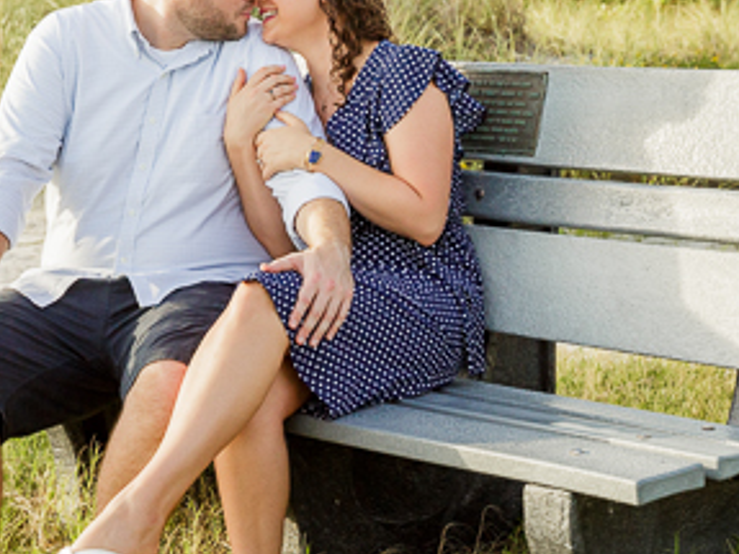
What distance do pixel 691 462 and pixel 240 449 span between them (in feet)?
2.82

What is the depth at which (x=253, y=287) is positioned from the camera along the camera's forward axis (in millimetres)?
2893

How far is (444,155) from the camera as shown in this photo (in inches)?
130

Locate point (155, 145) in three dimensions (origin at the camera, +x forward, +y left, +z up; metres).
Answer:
(3.42, 0.49, 0.30)

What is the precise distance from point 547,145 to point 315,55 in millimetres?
598

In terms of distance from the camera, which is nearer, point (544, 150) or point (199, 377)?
point (199, 377)

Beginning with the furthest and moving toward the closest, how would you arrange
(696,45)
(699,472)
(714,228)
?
(696,45)
(714,228)
(699,472)

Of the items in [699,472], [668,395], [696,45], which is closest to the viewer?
[699,472]

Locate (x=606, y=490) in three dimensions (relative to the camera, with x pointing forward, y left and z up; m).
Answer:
(2.40, -0.39, -0.35)

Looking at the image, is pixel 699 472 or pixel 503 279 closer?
pixel 699 472

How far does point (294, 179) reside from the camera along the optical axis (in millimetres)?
3258

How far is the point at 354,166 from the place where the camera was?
329cm

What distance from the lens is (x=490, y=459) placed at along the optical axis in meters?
2.59

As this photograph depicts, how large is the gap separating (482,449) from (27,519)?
1.44 metres

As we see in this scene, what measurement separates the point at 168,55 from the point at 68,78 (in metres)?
0.23

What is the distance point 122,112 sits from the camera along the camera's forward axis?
3437mm

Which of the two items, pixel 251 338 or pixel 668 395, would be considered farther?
pixel 668 395

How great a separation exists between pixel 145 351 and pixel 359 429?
1.66 feet

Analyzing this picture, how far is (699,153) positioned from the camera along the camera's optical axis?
315cm

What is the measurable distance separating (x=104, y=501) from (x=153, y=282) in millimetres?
589

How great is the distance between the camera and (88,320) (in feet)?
10.7

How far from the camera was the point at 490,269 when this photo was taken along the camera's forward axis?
3.53m

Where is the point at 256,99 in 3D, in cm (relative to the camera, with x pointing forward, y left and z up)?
(337, 26, 41)
